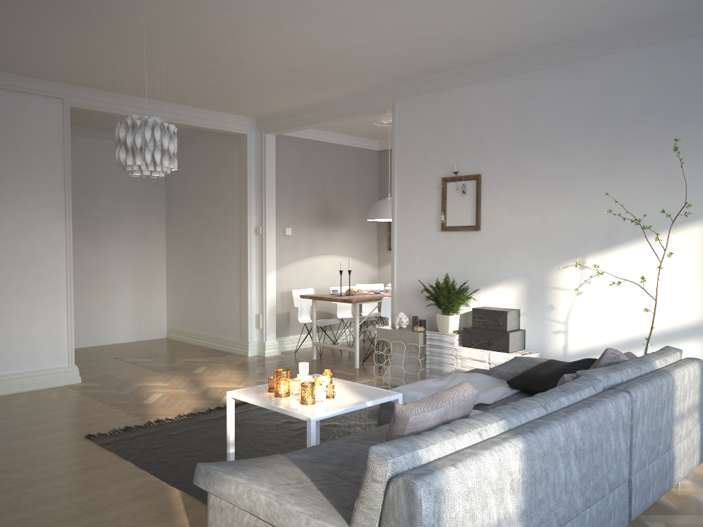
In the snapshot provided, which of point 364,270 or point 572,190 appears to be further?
point 364,270

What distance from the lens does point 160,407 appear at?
194 inches

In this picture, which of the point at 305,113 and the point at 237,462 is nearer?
the point at 237,462

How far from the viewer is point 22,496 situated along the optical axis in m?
3.20

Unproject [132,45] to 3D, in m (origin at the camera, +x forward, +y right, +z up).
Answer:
(4.48, -1.61, 1.68)

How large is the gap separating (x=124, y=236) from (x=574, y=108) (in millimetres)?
5984

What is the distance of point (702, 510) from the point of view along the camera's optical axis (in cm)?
305

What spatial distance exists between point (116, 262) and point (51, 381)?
2727 millimetres

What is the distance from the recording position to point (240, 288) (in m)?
7.32

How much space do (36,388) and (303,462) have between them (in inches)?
158

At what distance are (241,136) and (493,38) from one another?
12.1ft

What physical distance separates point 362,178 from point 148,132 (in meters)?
5.23

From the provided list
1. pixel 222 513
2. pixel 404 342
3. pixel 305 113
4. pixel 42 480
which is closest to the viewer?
pixel 222 513

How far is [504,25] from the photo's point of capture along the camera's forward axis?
405 centimetres

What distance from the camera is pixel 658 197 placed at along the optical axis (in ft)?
13.4

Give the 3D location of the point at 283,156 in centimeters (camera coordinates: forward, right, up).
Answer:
(750, -83, 144)

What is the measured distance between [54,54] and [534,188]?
12.6ft

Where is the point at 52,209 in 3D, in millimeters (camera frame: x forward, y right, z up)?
(5613, -2757, 586)

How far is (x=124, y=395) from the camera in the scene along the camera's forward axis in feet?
17.5

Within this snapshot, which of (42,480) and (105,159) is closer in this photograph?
(42,480)

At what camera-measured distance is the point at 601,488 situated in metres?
2.45

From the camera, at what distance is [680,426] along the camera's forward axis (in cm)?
314

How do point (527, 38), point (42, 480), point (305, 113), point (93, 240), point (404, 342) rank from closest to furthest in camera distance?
point (42, 480), point (527, 38), point (404, 342), point (305, 113), point (93, 240)
